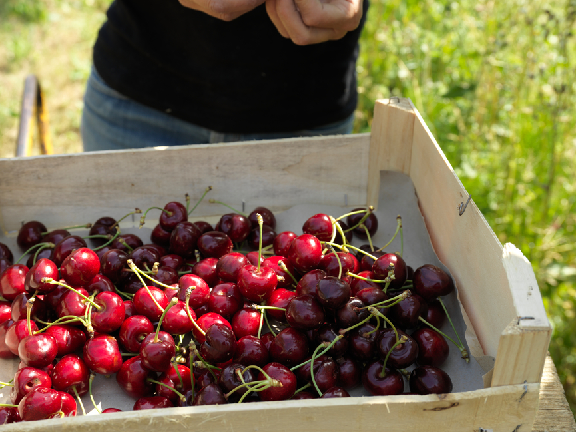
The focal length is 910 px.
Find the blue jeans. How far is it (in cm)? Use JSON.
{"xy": [158, 125], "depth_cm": 97.1}
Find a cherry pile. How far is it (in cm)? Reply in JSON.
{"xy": [212, 312], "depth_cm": 71.9}
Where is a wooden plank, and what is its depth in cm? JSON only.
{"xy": [182, 176], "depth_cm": 82.6}
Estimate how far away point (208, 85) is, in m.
0.937
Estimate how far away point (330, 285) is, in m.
0.683
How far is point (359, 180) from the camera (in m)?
0.835
